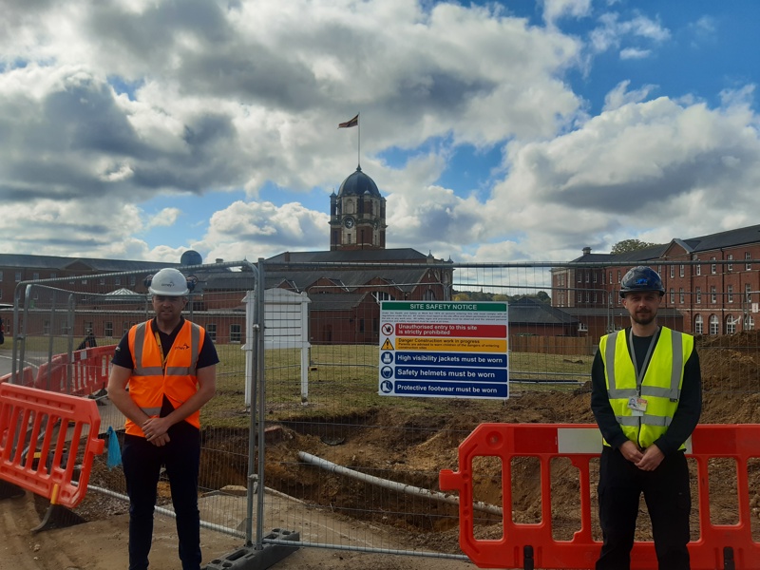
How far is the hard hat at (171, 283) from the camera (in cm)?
307.0
